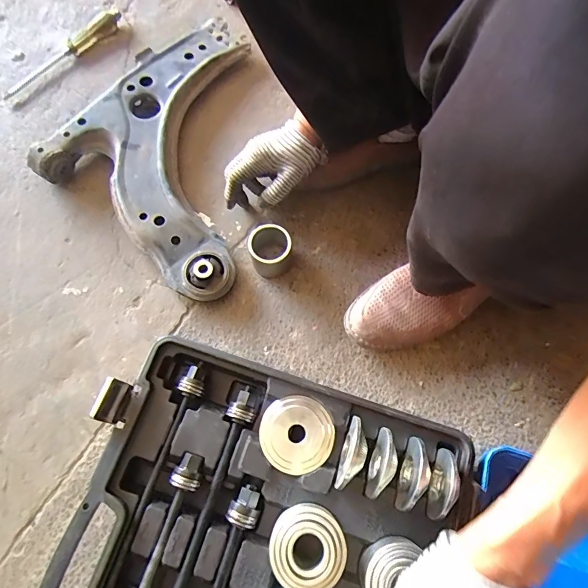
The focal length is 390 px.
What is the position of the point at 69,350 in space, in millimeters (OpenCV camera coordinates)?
(-300, 76, 522)

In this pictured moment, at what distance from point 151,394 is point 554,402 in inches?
19.94

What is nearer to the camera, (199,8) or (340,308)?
(340,308)

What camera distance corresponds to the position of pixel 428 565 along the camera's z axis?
33.3cm

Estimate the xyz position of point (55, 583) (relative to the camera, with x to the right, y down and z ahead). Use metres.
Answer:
(-0.237, 0.288, 0.388)

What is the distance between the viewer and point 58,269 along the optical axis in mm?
563

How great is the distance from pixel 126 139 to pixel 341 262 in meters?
0.374

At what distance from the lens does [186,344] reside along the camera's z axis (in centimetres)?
48.2

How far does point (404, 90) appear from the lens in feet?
1.268

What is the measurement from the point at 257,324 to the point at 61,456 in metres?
0.287

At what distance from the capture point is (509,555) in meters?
0.299

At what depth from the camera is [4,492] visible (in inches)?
18.17

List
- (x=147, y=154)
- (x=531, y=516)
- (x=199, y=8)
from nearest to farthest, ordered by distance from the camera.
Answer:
(x=531, y=516)
(x=147, y=154)
(x=199, y=8)

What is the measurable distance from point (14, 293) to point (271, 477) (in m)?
0.436

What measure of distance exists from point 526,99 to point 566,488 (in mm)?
306

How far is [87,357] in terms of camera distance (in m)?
0.521

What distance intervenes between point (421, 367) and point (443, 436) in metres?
0.091

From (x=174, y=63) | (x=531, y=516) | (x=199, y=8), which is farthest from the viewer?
(x=199, y=8)

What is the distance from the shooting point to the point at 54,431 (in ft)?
1.601

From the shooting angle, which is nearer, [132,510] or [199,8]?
[132,510]

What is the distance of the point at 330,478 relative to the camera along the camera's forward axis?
1.438 ft

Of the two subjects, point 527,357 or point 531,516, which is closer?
point 531,516

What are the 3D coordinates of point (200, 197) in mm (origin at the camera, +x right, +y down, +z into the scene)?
(-143, -147, 598)
